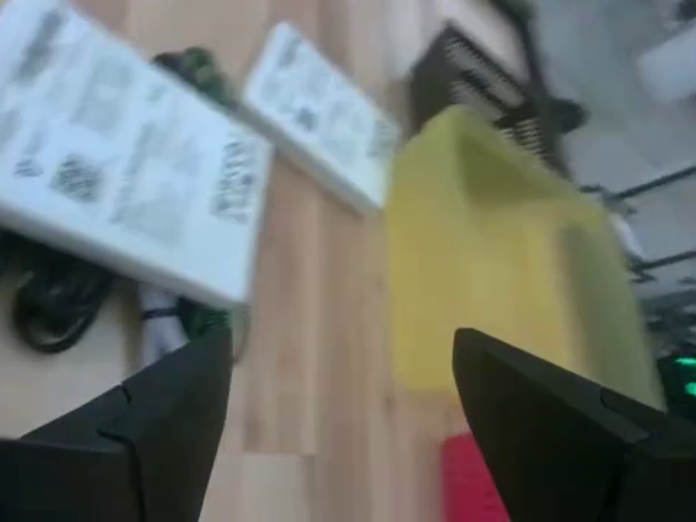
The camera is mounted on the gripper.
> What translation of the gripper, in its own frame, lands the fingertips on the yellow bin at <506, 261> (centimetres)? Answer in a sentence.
The TCP reaches the yellow bin at <506, 261> after a tool-frame translation of 17.7 cm right, 9.4 cm down and 30.7 cm forward.
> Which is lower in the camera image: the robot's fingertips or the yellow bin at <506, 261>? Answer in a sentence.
In the camera image, the robot's fingertips appear lower than the yellow bin at <506, 261>.
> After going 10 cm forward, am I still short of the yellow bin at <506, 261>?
yes
